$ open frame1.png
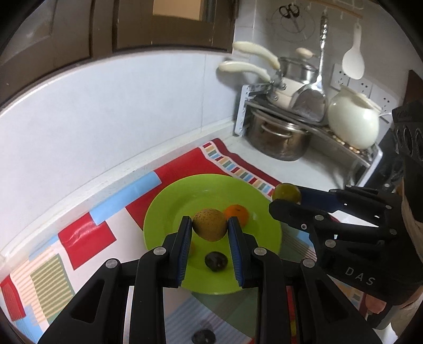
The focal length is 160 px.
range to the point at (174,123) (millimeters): 322
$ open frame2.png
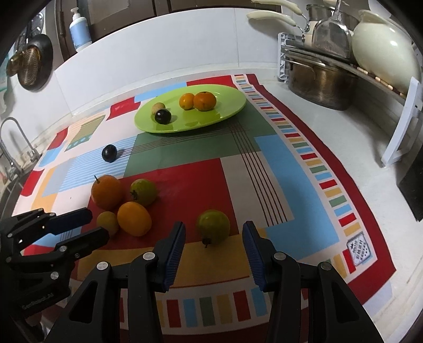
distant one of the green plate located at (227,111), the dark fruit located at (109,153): green plate
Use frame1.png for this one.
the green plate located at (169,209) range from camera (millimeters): 267
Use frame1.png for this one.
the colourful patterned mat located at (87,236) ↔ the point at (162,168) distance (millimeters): 206
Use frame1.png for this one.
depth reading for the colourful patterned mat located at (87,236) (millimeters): 212
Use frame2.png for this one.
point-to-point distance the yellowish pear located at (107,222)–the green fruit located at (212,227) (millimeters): 103
